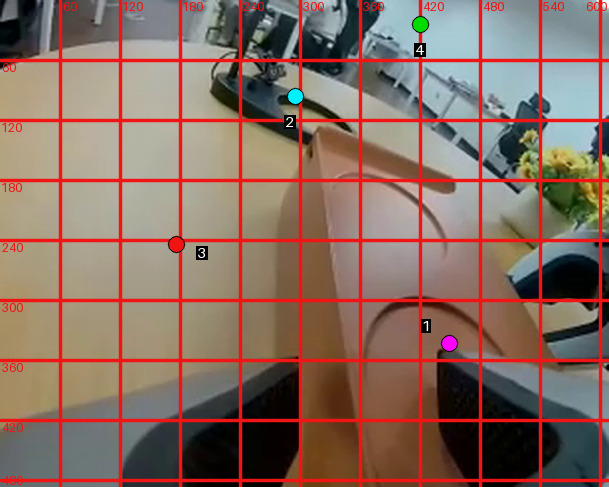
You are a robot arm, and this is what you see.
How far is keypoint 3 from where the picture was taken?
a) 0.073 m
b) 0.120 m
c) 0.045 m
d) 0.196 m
d)
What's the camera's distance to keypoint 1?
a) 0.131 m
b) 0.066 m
a)
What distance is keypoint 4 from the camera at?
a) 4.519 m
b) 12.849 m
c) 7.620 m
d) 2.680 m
a)
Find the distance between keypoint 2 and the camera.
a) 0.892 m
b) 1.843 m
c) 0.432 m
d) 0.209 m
c)
